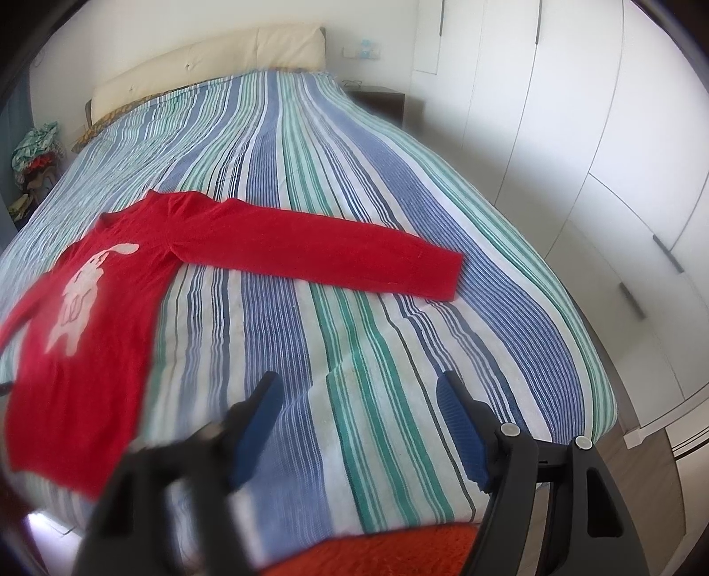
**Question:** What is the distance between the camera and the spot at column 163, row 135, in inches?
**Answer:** 32 in

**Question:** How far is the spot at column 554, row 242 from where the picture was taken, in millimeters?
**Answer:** 813 mm

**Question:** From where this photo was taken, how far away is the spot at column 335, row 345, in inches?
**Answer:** 9 in

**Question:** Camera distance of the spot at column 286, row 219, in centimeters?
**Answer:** 33 cm

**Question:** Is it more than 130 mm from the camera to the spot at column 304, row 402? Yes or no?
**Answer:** yes

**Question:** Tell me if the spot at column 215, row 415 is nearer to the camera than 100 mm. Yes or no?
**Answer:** no

